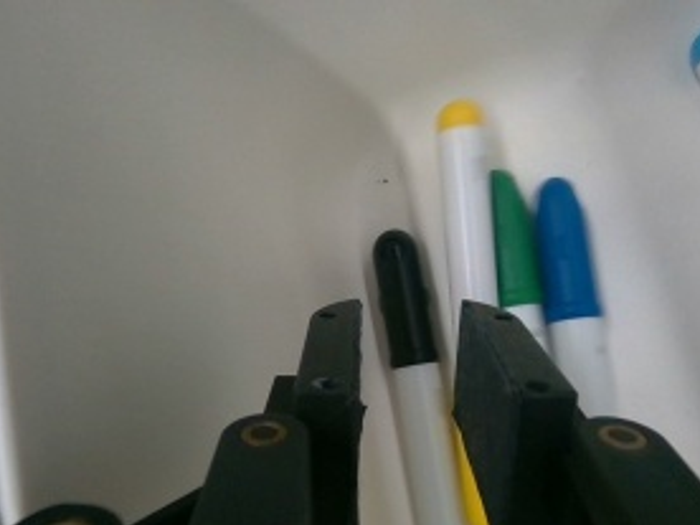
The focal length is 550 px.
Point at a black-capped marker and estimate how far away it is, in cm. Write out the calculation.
Location: (401, 298)
Endpoints: (391, 232), (414, 365)
Size in the image = sqrt((414 - 391)**2 + (365 - 232)**2) = 135 px
True size ~ 4.6 cm
Depth = focal length * true size / size in the image = 550 * 4.6 / 135 = 18.7 cm
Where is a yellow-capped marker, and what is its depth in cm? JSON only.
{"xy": [462, 120], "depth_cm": 19.1}
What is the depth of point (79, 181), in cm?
8.2
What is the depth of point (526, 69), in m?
0.183
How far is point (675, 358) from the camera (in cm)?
17.0
